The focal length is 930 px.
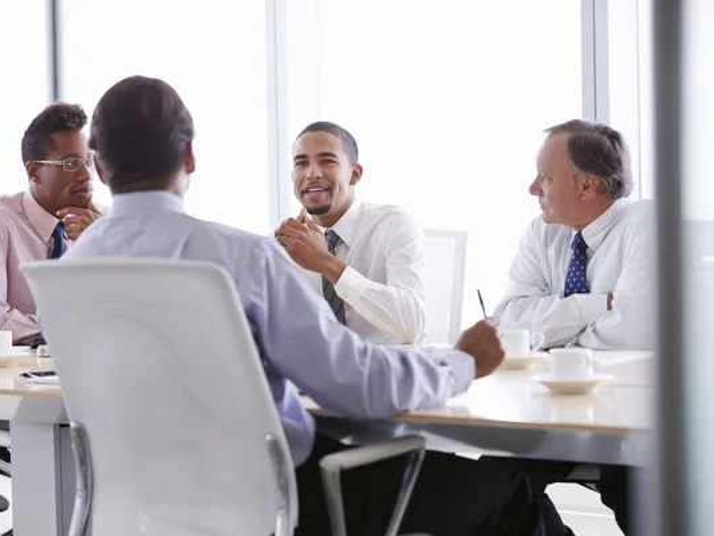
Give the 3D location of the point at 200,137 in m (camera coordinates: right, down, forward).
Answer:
(-0.93, -0.78, 5.51)

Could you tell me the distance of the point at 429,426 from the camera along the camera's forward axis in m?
1.49

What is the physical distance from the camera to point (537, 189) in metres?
3.12

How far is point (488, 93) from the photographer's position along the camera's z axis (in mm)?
4814

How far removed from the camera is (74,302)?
138 cm

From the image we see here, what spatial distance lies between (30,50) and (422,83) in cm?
258

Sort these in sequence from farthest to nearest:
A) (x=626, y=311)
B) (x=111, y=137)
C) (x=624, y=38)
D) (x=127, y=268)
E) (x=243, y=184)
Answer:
(x=243, y=184) → (x=624, y=38) → (x=626, y=311) → (x=111, y=137) → (x=127, y=268)

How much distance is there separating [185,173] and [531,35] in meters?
3.44

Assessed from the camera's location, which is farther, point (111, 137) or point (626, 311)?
point (626, 311)

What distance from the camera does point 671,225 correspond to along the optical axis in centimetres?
57

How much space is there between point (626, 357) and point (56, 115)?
205 cm

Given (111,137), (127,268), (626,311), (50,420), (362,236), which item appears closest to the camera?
(127,268)

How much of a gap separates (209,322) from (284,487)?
28cm

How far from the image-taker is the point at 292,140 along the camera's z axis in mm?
5273

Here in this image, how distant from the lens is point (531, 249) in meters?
3.12

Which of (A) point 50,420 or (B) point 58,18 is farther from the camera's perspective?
(B) point 58,18

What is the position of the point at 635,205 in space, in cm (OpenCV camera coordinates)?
(92, -21, 306)

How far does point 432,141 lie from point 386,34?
655 millimetres

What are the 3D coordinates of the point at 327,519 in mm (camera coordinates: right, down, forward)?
(-52, 444, 1639)

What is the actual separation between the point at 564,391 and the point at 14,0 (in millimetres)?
5081

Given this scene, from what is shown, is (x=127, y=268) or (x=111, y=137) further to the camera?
(x=111, y=137)

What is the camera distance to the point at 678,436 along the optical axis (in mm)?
585

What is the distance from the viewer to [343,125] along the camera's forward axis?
5235 mm
